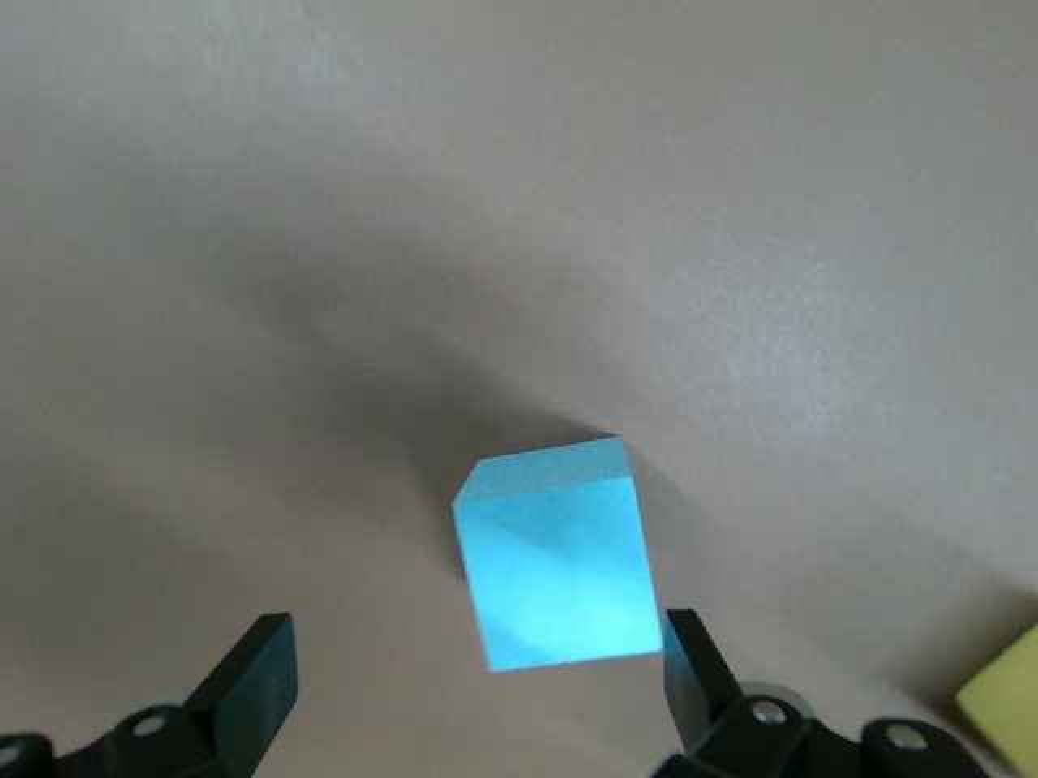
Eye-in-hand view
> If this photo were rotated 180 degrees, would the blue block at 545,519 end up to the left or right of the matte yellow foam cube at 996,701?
Right.
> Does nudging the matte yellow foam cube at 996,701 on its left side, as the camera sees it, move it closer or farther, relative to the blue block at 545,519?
Farther.
